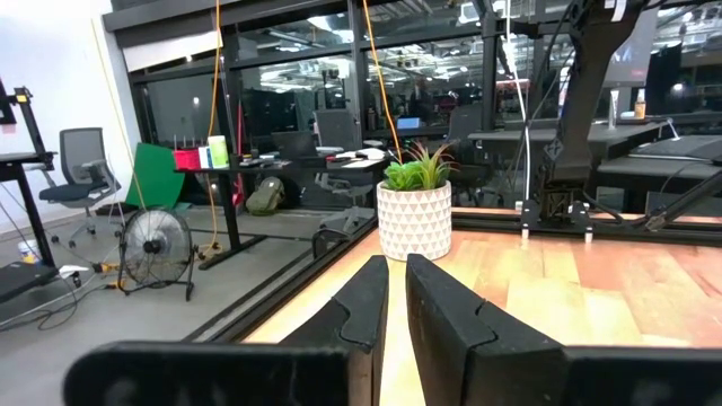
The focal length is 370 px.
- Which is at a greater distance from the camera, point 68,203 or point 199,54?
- When point 68,203 and point 199,54 are compared by camera distance, the farther is point 199,54.
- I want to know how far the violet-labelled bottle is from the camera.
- I can't tell, because I don't see any violet-labelled bottle.
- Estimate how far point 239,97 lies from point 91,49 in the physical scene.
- The straight-line distance between point 91,49 and point 239,97 is 1.48 m.
